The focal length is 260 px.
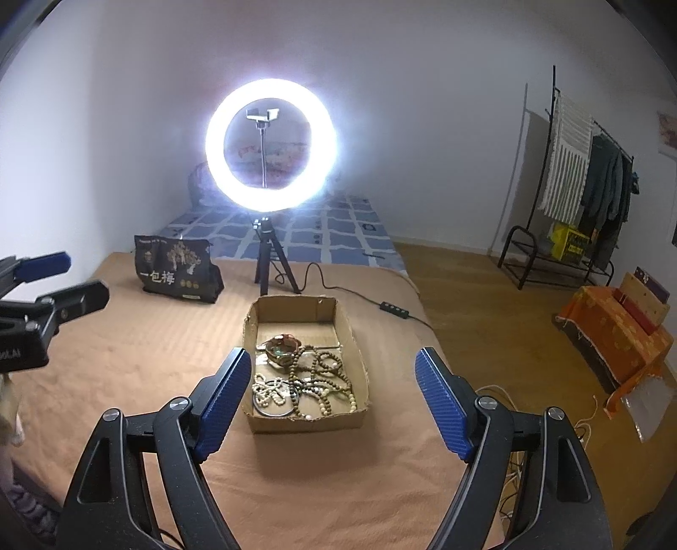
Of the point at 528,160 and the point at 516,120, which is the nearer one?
the point at 516,120

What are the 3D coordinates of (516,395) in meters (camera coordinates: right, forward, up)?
(0.699, 0.740, -0.434)

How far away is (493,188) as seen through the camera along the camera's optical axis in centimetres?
164.5

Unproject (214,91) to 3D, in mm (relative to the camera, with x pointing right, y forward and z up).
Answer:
(-694, 1103, 1111)

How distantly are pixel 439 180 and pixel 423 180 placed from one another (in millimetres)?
129

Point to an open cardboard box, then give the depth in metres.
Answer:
(296, 306), 0.509 metres

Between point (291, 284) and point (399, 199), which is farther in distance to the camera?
point (399, 199)

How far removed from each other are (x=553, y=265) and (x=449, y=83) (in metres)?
1.814

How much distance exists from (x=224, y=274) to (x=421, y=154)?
1.509 m

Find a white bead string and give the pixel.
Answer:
[269, 389]

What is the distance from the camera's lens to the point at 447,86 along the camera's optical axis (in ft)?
4.150

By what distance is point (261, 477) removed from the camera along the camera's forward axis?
10.02 inches

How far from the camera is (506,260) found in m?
1.856

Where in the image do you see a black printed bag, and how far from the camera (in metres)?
[178, 271], 0.525 metres

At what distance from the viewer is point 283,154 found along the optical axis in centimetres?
110.9

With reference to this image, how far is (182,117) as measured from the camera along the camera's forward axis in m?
0.898

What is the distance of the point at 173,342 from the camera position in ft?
1.410

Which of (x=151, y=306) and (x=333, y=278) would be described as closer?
(x=151, y=306)

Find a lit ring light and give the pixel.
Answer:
(271, 148)

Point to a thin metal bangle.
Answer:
(274, 411)

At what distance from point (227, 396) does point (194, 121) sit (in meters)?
1.446

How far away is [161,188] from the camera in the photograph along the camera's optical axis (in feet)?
2.966
